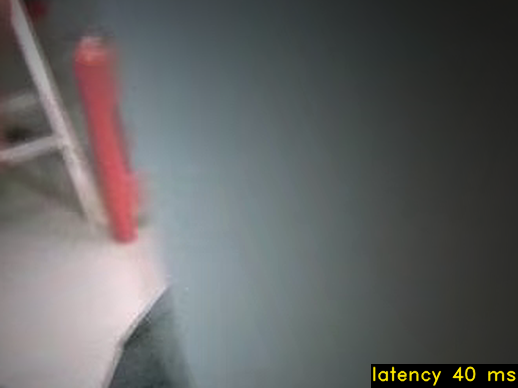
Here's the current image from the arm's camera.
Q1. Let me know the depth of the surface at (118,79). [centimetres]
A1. Around 5.6 cm.

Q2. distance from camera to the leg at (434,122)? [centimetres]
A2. About 4.3 cm.

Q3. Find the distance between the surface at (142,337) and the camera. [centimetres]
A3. I'd say 7.6 cm.

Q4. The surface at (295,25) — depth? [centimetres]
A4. Close to 4.3 cm.

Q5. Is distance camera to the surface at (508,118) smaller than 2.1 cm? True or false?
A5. False

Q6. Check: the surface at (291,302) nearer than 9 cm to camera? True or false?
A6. True

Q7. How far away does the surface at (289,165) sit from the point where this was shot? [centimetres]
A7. It's roughly 4.8 cm from the lens.

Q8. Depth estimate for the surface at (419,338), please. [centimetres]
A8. Somewhere near 5.3 cm.

